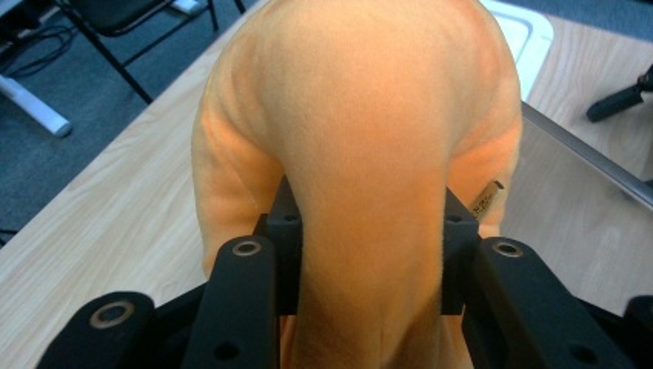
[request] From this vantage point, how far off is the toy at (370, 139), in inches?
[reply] I'd estimate 2.7 in.
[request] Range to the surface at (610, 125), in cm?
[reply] Approximately 31.9 cm.
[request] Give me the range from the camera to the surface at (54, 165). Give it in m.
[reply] It's 1.203 m away.
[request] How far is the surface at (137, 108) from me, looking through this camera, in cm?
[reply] I'd say 126.3 cm.
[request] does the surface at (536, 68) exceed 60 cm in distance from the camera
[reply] Nope.
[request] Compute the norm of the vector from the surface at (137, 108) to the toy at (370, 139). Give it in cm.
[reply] I'd say 142.3 cm.
